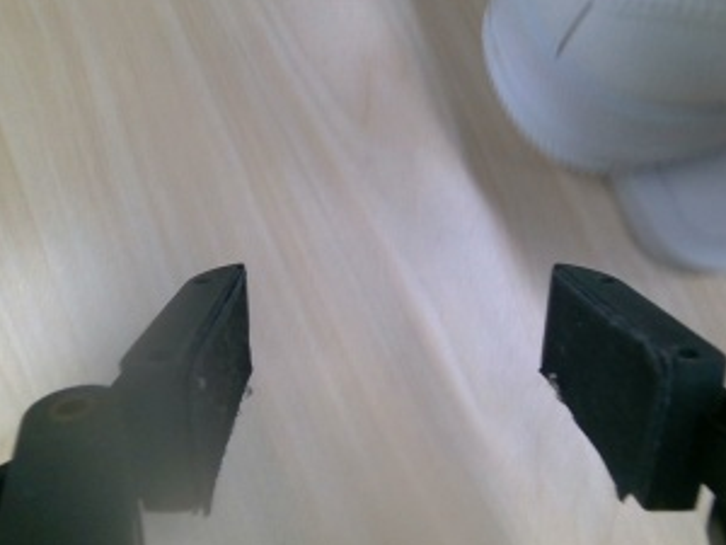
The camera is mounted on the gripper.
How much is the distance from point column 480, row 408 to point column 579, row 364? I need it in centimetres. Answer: 9.7
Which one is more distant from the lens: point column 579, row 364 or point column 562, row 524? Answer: point column 562, row 524
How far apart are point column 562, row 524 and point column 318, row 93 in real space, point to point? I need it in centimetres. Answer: 17.5
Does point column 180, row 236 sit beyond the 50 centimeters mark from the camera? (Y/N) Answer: N
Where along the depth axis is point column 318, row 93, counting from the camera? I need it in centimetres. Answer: 19.9
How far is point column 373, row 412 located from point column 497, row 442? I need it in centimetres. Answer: 4.3
